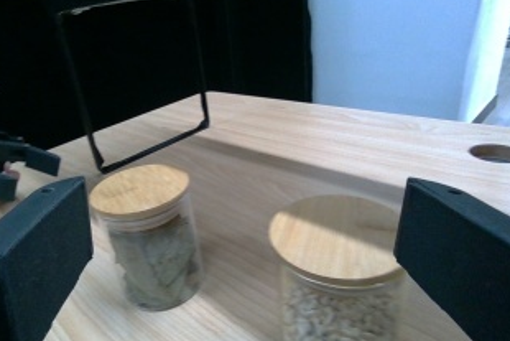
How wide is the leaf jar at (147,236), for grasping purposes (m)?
About 0.057 m.

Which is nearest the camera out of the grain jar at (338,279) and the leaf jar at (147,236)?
The grain jar.

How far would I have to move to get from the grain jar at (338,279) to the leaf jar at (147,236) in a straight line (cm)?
About 12.0 cm.

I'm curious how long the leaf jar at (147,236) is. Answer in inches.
About 4.0 in.

